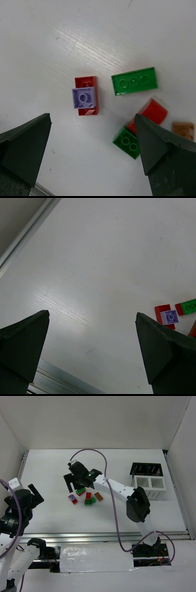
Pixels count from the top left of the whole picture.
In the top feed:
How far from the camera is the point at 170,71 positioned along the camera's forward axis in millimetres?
253

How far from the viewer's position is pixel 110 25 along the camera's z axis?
0.844ft

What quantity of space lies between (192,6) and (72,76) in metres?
0.214

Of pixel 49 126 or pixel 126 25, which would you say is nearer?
pixel 49 126

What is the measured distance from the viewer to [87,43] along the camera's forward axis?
10.56 inches

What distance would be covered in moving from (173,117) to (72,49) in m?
0.204

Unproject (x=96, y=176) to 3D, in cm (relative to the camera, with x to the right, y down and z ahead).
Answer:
(-0.4, 15.0, 30.5)

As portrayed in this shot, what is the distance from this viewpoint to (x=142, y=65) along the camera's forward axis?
0.848ft

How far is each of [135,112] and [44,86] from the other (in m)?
0.171

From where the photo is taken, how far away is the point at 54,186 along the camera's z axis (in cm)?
32.6

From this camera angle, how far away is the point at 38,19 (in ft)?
0.907

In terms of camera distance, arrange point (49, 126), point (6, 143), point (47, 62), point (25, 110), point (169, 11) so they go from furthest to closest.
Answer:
1. point (25, 110)
2. point (47, 62)
3. point (169, 11)
4. point (49, 126)
5. point (6, 143)

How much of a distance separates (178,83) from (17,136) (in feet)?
0.794

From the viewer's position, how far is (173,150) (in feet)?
0.240

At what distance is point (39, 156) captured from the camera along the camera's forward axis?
0.121 m

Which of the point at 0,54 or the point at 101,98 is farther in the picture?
the point at 0,54

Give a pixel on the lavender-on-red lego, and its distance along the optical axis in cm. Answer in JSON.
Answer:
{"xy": [85, 100], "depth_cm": 24.7}

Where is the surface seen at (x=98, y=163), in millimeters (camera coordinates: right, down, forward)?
(2, 122, 300)
